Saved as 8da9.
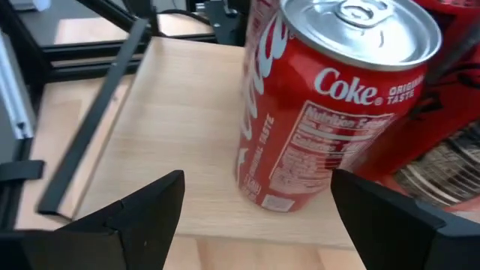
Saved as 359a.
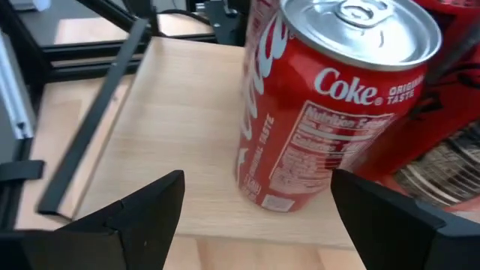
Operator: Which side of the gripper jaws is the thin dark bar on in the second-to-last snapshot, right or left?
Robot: left
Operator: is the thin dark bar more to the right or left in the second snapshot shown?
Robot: left
